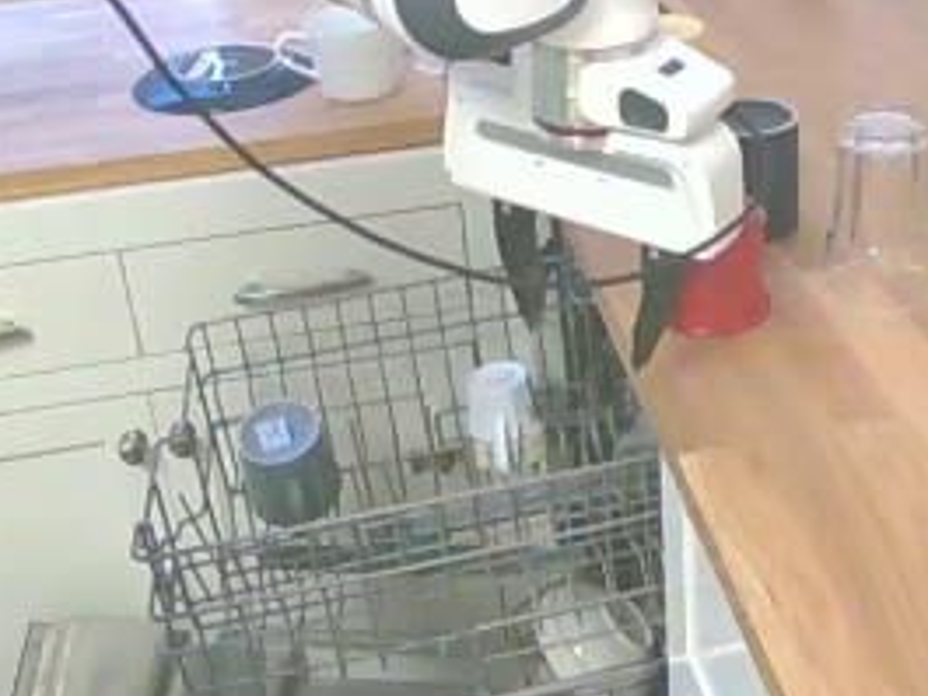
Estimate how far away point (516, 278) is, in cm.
89.0
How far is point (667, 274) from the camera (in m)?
0.83
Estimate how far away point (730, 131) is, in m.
0.79
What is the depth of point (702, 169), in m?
0.76
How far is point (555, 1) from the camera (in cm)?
71.3
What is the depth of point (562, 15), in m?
0.72
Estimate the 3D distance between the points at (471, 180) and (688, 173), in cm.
16.6
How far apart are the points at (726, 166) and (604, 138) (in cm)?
7.4
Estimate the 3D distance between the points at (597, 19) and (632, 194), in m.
0.11
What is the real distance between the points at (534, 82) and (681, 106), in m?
0.09
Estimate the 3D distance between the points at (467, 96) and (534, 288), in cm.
14.0
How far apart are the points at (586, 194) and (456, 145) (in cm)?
9.8
